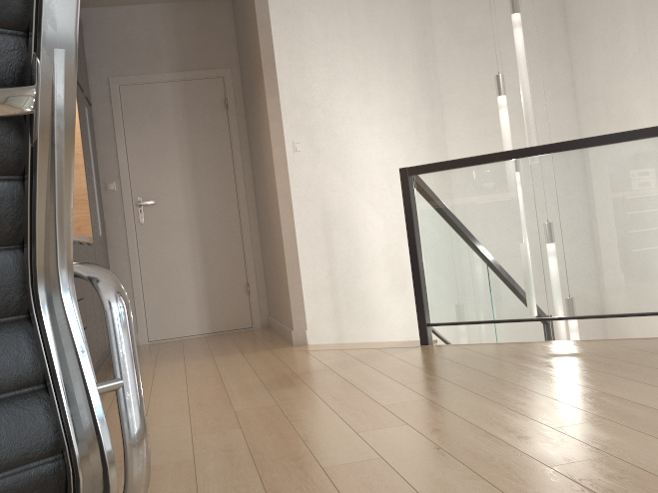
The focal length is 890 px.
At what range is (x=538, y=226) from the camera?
4.54 meters

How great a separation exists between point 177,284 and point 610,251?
3796 mm

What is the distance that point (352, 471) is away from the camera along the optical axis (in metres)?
2.51

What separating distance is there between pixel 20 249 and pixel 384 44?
20.7 feet

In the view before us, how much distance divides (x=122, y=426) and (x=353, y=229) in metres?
5.45

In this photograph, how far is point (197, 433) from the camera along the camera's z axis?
330 cm

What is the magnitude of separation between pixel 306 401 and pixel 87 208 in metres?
2.73

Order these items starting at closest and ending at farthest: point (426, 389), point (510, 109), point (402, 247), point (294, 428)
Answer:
point (294, 428) < point (426, 389) < point (402, 247) < point (510, 109)

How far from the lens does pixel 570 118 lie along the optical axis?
303 inches

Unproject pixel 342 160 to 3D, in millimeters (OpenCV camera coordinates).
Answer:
(98, -605, 6173)

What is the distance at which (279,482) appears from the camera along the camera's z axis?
8.17 ft

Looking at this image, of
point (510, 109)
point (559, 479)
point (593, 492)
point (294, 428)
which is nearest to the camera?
point (593, 492)

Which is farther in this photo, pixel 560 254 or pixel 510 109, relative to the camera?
pixel 510 109

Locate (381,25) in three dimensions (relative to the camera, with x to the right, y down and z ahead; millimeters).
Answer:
(409, -1710, 6788)

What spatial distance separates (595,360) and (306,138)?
2700 mm

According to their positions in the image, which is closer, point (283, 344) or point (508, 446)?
point (508, 446)

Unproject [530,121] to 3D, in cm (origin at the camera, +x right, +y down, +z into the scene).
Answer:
(129, -80, 561)

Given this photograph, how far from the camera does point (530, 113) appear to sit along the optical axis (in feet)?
18.4

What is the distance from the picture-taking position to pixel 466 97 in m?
7.53

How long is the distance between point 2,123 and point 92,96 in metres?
6.59

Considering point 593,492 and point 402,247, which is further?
point 402,247

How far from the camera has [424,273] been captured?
16.5 feet

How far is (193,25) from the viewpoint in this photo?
23.4ft
